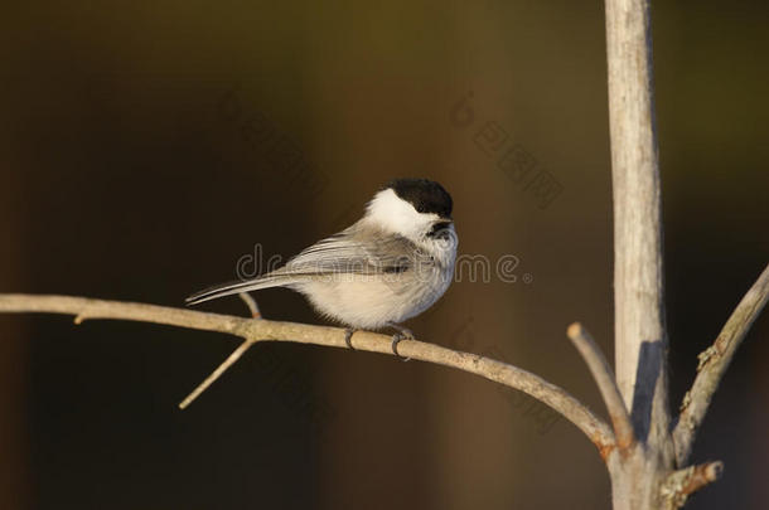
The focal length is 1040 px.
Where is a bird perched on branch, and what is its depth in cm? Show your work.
Pixel: (373, 262)
Edge pixels: (187, 302), (454, 229)
Span in pixels = √((454 − 187)² + (302 − 229)²) = 277 px
True span ≈ 10.8 cm
Depth = focal length × true span / span in pixels = 1040 × 10.8 / 277 = 40.5 cm
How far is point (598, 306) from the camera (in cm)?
50.0
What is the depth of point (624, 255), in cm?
26.8
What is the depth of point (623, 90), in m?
0.268
